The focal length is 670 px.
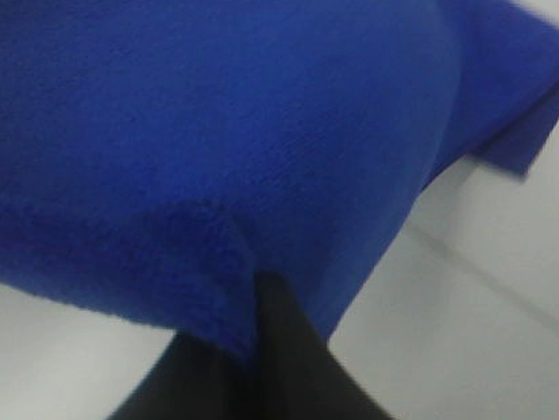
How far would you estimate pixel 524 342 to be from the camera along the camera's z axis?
367 millimetres

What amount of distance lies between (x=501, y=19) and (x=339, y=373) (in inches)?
14.95

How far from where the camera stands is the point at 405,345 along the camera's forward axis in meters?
0.37

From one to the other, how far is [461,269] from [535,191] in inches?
2.55

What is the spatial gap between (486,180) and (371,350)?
0.12 metres

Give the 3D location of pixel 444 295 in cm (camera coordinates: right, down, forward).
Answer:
(8.8, 4.5, 37.4)

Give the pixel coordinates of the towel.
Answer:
[146,93]

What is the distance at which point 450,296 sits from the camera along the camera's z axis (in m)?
0.37

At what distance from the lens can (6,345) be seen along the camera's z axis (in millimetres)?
364

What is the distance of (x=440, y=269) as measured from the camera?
1.242 ft

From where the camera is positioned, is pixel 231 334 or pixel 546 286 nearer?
pixel 231 334

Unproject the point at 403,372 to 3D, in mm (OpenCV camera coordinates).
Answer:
(63, 82, 361)

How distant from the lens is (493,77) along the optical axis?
0.40 metres

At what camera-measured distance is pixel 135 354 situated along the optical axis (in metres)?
0.36

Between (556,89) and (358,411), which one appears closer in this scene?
(358,411)

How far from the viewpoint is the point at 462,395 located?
0.36m

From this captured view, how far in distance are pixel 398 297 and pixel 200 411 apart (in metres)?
0.31

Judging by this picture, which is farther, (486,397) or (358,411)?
(486,397)
